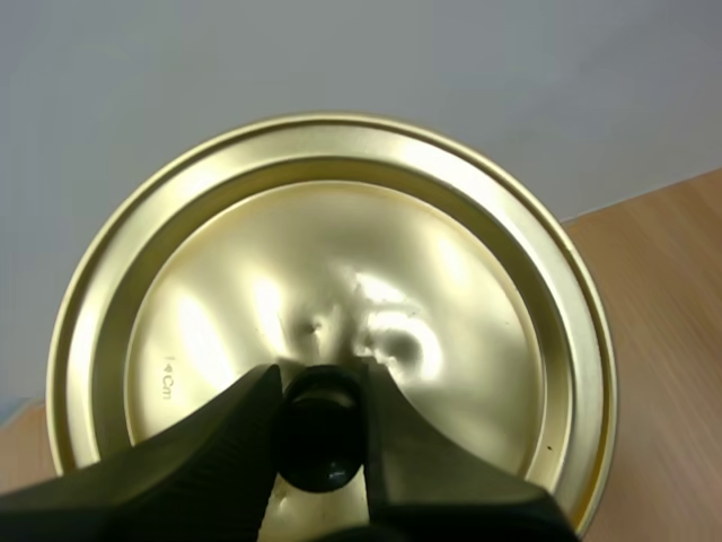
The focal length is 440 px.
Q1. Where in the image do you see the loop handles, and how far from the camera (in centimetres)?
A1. No loop handles in view, so I can't say.

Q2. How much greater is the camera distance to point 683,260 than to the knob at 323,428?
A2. Estimated 34 cm.

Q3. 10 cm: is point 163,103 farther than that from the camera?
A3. yes

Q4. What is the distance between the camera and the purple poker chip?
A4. There isn't a purple poker chip in this view.

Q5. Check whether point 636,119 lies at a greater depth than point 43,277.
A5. yes

